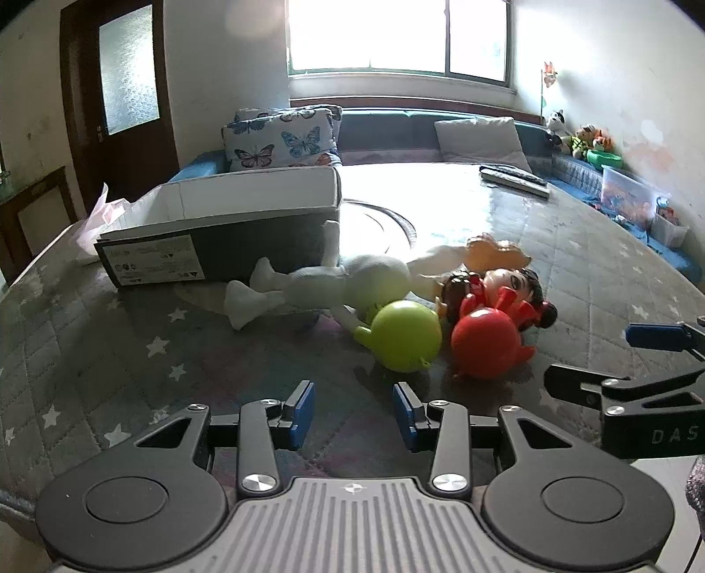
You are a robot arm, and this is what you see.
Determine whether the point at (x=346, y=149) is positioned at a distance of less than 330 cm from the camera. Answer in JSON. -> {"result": true}
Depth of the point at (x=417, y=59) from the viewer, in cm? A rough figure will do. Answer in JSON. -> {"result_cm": 218}
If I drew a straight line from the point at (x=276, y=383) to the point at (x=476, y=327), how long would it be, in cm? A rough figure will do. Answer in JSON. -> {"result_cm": 14}
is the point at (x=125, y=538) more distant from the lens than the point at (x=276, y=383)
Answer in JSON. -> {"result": false}
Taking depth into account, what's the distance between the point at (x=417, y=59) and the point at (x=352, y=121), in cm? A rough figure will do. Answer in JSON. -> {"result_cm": 125}
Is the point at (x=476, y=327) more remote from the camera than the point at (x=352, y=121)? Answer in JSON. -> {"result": false}
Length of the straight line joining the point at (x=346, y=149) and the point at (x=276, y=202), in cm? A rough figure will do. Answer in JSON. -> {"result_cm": 159}
